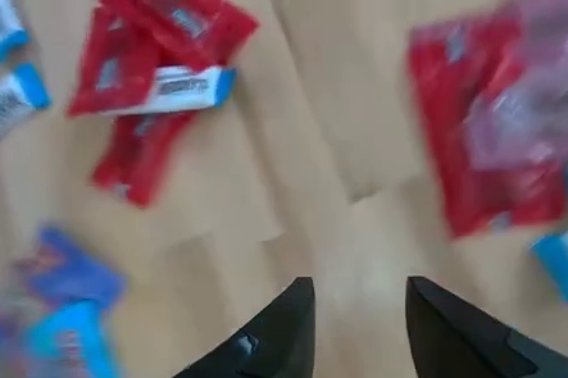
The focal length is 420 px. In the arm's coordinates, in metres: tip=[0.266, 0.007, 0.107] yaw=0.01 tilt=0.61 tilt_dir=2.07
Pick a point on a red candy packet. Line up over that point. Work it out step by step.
Red candy packet: at (200, 30)
Where the gripper would land: (421, 300)
Gap right in the image ≈ -0.129 m
Gap up in the image ≈ 0.168 m
Image right, in the arm's axes = (cos(yaw), sin(yaw)) = (cos(0.01), sin(0.01)) = (1.000, 0.010)
Image up, in the arm's axes = (-sin(yaw), cos(yaw)) = (-0.010, 1.000)
Move = gap right * image right + gap up * image up = -0.129 * (1.000, 0.010) + 0.168 * (-0.010, 1.000) = (-0.131, 0.167) m
Target = tip + move = (0.266, 0.007) + (-0.131, 0.167) = (0.135, 0.174) m
Length of the move = sqrt((-0.131)^2 + 0.167^2) = 0.212 m
Already lined up (within 0.02 m)? 0.212 >= 0.02, so no
